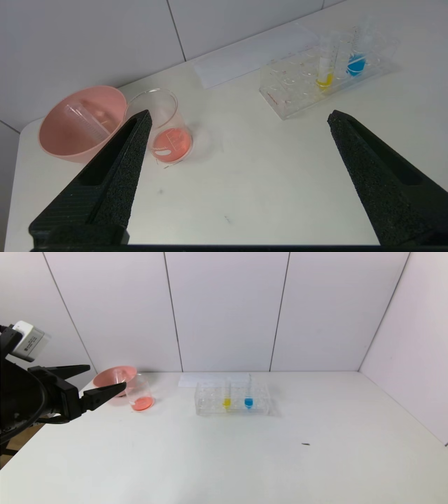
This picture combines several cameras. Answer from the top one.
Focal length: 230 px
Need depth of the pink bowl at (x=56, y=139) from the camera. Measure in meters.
0.387 m from the camera.
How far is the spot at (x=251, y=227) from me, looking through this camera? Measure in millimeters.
It's 320 mm away.
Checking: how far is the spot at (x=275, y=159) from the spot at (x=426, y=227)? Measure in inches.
roughly 12.4 in
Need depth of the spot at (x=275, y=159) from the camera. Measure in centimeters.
I'd estimate 37.4 cm.
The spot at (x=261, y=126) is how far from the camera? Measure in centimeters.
Somewhere near 41.4 cm.
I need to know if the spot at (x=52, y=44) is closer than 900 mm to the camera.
Yes
